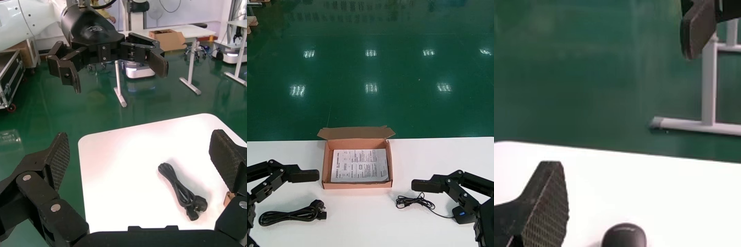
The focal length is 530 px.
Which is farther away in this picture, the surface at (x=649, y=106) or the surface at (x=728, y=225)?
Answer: the surface at (x=649, y=106)
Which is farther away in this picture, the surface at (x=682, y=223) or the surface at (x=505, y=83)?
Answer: the surface at (x=505, y=83)
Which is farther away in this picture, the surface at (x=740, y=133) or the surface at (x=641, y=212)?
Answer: the surface at (x=740, y=133)
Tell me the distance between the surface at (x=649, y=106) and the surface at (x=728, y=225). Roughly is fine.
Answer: around 85 in
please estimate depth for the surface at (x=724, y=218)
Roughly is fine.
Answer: around 32 in
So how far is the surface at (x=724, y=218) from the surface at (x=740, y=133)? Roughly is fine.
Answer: around 74 in
